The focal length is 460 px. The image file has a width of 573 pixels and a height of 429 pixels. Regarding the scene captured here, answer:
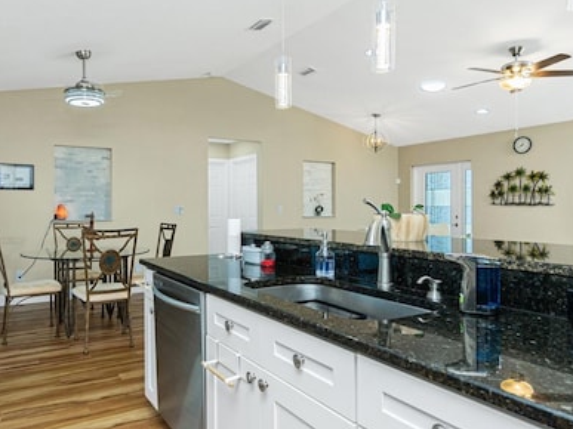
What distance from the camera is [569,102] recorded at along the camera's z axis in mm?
5910

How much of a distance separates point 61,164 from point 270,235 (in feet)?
12.6

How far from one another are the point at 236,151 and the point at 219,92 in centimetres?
138

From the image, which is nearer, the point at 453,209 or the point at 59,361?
the point at 59,361

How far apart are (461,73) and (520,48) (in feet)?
2.57

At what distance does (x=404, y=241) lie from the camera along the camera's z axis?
226 centimetres

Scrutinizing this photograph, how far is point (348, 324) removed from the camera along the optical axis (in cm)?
129

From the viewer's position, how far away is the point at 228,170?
7.89m

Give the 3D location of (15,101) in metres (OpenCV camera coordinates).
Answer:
(-3.21, -1.34, 5.06)

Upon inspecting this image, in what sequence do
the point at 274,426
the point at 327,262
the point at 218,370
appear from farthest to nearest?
the point at 327,262 > the point at 218,370 > the point at 274,426

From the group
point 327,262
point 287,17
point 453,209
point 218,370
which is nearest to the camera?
point 218,370

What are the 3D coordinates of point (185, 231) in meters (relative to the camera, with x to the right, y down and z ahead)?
(-1.42, 0.24, 6.30)

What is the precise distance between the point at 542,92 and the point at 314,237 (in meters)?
4.47

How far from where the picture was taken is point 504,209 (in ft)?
23.5

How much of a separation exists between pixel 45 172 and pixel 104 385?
3.34 meters

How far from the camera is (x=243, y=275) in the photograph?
2105 millimetres

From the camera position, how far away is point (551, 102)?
5.96m

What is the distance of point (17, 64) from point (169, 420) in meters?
3.66

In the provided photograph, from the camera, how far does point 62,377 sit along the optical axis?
3.03 meters

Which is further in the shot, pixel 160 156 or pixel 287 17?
pixel 160 156

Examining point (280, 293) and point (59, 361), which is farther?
point (59, 361)

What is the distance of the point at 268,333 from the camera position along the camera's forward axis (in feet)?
5.00

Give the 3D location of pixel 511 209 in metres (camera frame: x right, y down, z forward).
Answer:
(3.22, -0.09, 7.09)
